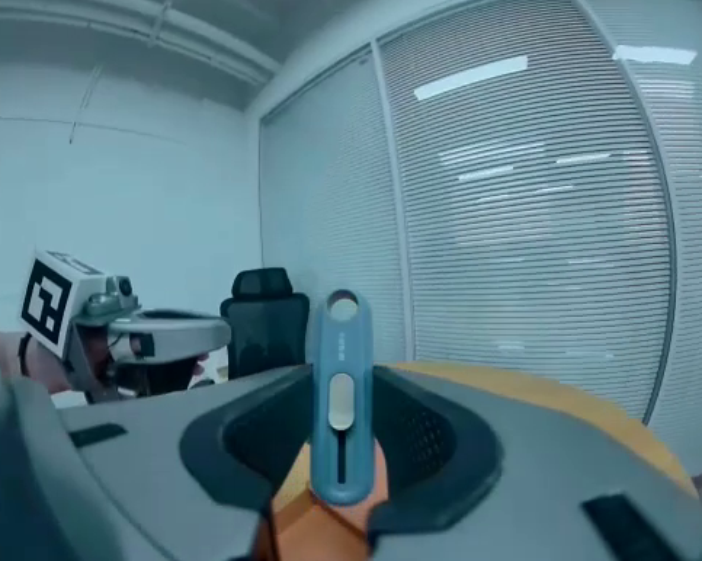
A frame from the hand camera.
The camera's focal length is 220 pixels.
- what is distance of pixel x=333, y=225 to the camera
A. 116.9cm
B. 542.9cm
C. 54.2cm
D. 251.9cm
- A.
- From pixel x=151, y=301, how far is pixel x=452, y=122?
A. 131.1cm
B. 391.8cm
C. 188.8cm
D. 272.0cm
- C.
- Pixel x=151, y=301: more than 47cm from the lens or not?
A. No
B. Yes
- B.
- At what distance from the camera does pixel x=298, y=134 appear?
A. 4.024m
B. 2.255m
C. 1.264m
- C.
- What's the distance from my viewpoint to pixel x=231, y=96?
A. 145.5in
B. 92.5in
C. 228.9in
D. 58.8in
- D.
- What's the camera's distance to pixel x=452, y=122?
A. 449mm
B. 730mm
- B.
